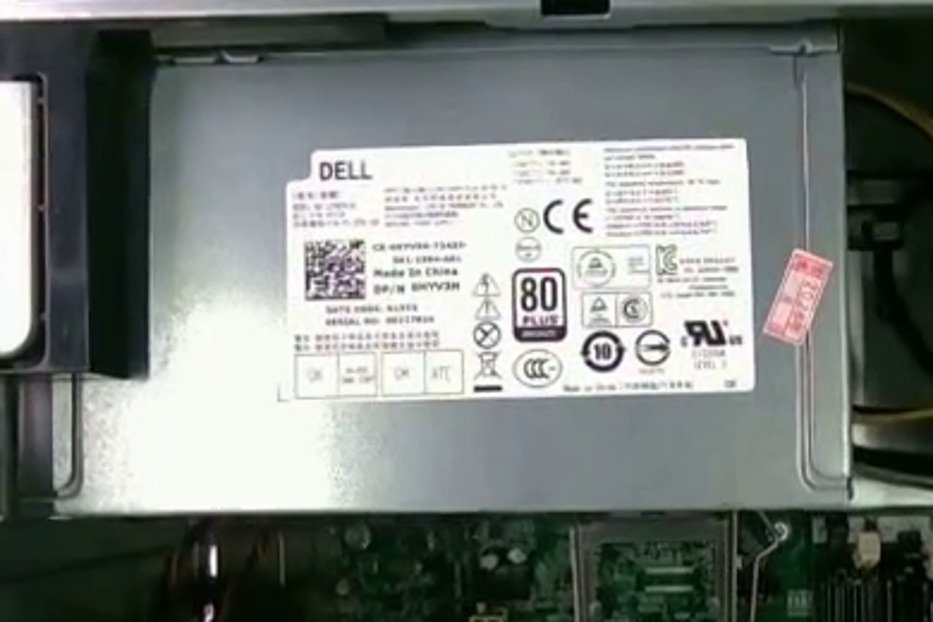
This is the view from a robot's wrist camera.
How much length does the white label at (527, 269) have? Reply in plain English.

My estimate is 7.7cm.

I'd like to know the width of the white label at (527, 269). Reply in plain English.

Something like 4.2cm.

